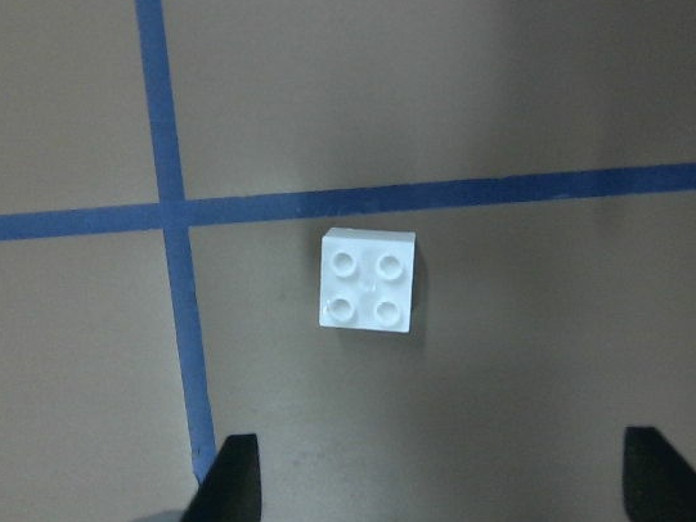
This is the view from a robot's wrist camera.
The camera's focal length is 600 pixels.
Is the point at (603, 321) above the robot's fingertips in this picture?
Yes.
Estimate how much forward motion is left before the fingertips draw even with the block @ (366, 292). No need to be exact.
Roughly 5cm ahead of the tips.
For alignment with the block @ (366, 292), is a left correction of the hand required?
Yes.
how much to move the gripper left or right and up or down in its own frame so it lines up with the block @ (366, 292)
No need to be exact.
It's 2cm left and 3cm up.
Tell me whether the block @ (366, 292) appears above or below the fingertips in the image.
In the image, the block @ (366, 292) is above the fingertips.
